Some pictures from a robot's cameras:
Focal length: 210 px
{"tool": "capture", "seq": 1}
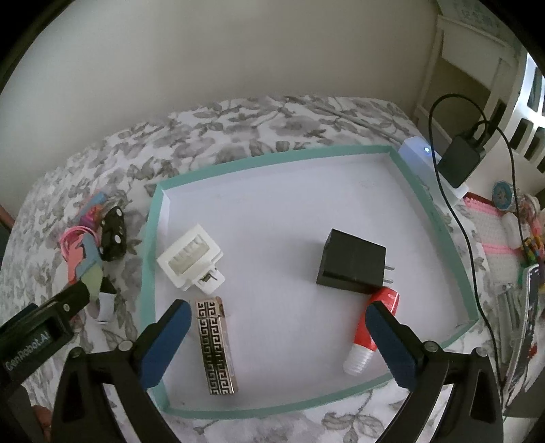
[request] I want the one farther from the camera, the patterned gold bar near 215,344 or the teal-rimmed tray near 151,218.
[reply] teal-rimmed tray
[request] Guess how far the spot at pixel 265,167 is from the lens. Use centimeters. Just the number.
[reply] 22.9
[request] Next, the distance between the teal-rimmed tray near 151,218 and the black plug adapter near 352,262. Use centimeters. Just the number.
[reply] 19.7
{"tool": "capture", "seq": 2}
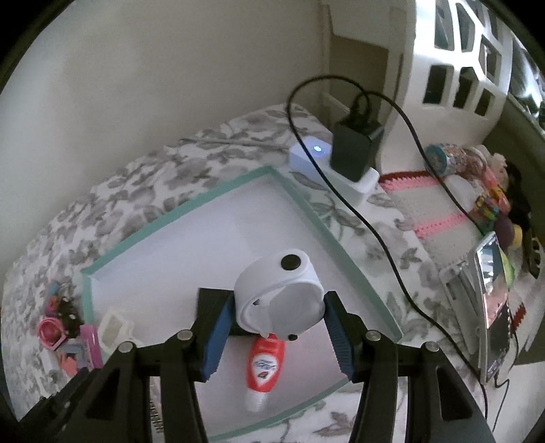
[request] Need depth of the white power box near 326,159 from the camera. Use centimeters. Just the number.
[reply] 24.4
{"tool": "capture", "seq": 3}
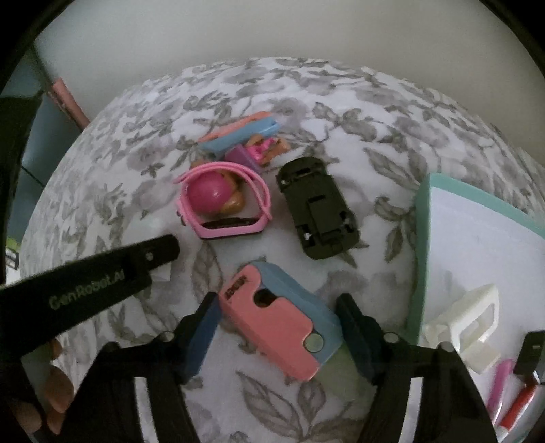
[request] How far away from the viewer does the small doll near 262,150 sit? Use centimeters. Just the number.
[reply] 13.9
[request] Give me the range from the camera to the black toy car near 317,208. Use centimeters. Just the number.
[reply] 12.2
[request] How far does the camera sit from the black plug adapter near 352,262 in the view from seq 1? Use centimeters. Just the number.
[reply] 15.6
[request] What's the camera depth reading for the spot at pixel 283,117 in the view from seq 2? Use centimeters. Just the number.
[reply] 35.9
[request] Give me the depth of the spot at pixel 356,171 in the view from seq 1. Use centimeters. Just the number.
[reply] 23.7
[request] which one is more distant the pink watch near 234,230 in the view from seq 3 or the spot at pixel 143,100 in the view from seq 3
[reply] spot at pixel 143,100 in the view from seq 3
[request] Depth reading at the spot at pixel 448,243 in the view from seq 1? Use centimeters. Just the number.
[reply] 16.6
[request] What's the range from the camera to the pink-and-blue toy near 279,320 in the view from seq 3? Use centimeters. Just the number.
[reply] 10.4
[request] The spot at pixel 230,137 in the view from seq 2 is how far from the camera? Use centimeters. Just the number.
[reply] 33.6
